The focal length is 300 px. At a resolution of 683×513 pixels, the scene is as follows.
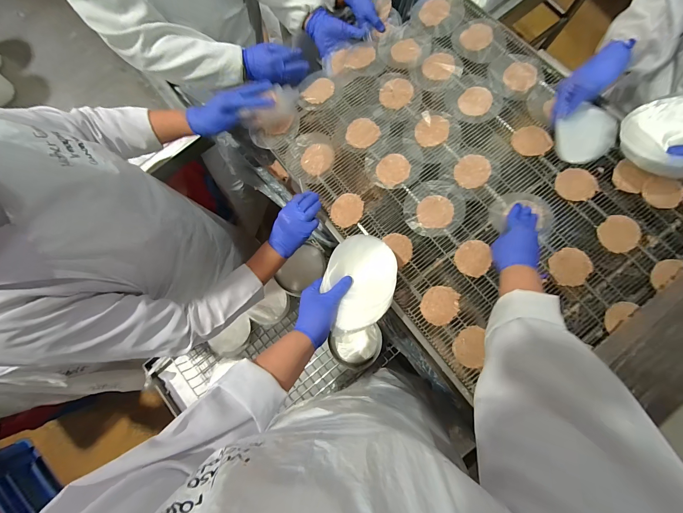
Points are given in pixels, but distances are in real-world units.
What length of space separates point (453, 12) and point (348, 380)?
0.966 metres

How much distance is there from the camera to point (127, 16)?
61.9cm

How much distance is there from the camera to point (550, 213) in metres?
0.596

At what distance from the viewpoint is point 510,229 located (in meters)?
0.561

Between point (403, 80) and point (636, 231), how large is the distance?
564 millimetres

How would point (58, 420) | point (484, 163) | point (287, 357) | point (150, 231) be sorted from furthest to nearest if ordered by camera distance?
point (58, 420) → point (484, 163) → point (150, 231) → point (287, 357)

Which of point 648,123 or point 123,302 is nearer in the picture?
point 123,302

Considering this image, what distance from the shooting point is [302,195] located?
24.14 inches

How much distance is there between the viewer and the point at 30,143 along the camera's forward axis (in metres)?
0.458

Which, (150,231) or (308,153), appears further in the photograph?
(308,153)

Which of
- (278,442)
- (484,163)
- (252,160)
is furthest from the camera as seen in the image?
(252,160)

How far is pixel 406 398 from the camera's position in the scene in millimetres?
609

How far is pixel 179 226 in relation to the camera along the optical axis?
0.630 m

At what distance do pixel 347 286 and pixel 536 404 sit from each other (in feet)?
0.988

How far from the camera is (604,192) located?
604 millimetres

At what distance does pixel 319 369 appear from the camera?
870 millimetres

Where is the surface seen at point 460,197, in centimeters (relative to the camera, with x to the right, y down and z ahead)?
(24.5, -12.2, 62.0)

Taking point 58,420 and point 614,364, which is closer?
point 614,364

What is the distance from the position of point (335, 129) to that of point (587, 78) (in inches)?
19.50

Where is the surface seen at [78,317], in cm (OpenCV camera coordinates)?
(-37.1, 8.6, 42.5)

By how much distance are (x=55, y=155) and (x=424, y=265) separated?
0.657m

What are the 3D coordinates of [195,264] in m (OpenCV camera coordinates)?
(-0.344, 0.018, 0.709)

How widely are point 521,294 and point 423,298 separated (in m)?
0.184
